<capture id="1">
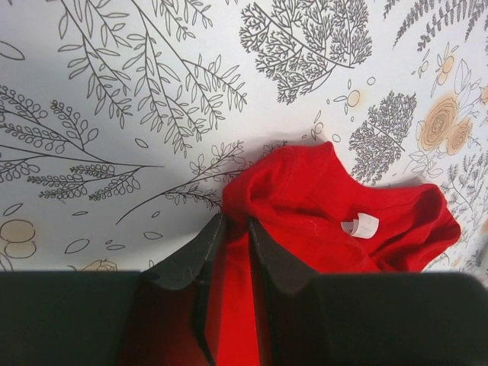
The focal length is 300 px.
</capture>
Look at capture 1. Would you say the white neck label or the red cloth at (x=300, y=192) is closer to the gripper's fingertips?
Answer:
red cloth
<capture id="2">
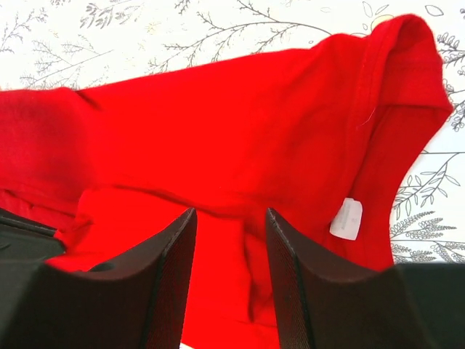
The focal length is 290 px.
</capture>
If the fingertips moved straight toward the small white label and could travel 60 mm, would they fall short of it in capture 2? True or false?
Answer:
True
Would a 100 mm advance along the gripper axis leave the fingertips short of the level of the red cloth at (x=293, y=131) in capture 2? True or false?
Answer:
False
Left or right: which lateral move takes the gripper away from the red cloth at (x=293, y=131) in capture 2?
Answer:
left
